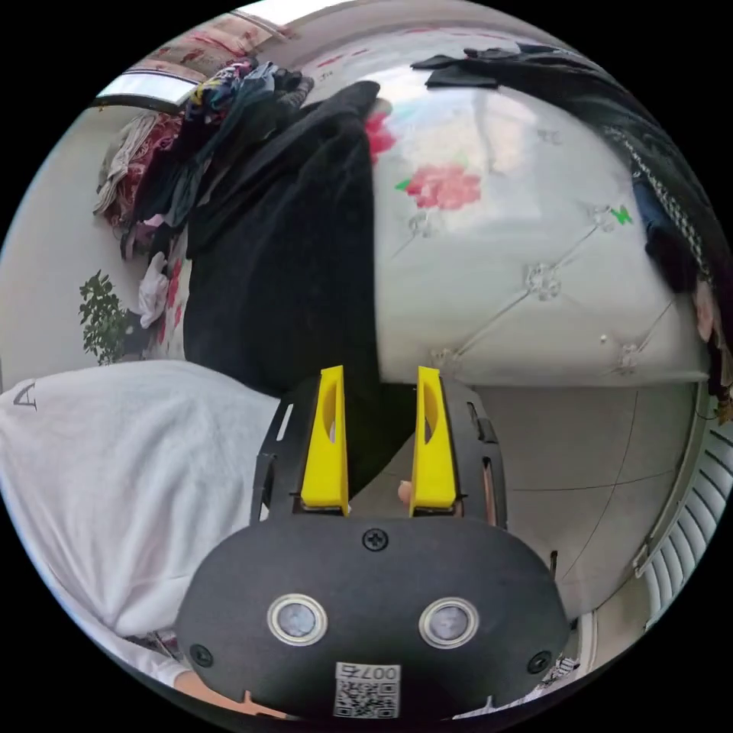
Please verify whether the lens is less than 20 centimeters from pixel (306, 230).

no

How far does the camera sit from pixel (466, 197), in cm?

~18.0 centimeters

Depth to pixel (343, 185), please. [cm]

~23.7 centimeters

Compute the depth of pixel (401, 265) in camera coordinates. [cm]

~21.8 centimeters

Determine whether pixel (214, 285) or pixel (505, 256) is closer to the camera.

pixel (505, 256)

Pixel (506, 358): less than 10 centimeters from camera?

no

